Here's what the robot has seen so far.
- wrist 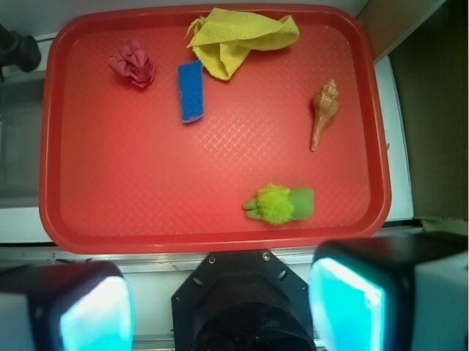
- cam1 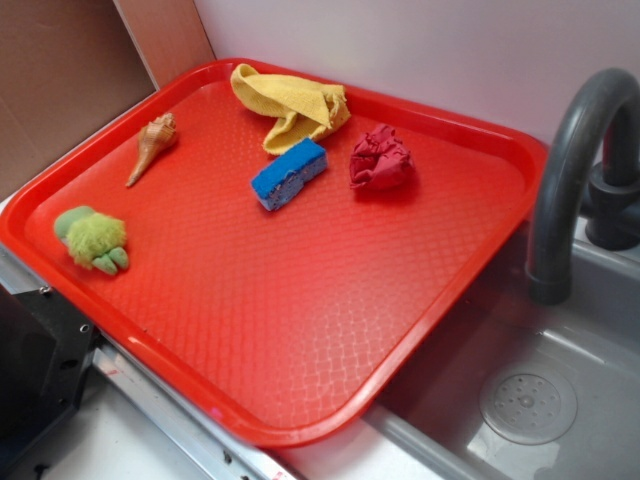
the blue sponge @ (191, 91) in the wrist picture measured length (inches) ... 2.7
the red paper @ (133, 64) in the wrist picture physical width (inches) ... 1.9
